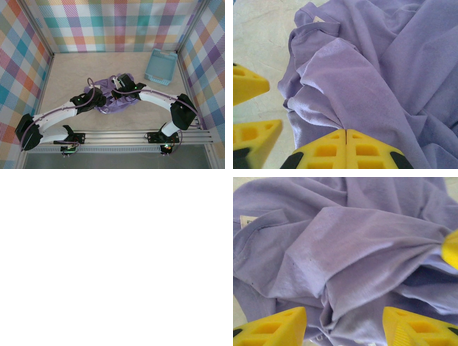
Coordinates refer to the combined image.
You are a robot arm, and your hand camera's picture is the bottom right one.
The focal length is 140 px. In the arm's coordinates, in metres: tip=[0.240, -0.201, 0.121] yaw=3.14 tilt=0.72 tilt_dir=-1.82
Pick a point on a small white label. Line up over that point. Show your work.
Small white label: at (246, 221)
Going straight down, the gripper lands at: (339, 311)
Offset right in the picture ≈ -0.097 m
Offset up in the picture ≈ 0.092 m
Picture right, in the arm's axes = (cos(yaw), sin(yaw)) = (cos(3.14), sin(3.14)) = (-1.000, 0.002)
Picture up, in the arm's axes = (-sin(yaw), cos(yaw)) = (-0.002, -1.000)
Move = offset right × picture right + offset up × picture up = -0.097 × (-1.000, 0.002) + 0.092 × (-0.002, -1.000) = (0.097, -0.092) m
New position = tip + move = (0.240, -0.201) + (0.097, -0.092) = (0.337, -0.293) m
Length of the move = √(0.097² + (-0.092)²) = 0.134 m
Lined up before moving (within 0.02 m)? 0.134 ≥ 0.02, so no
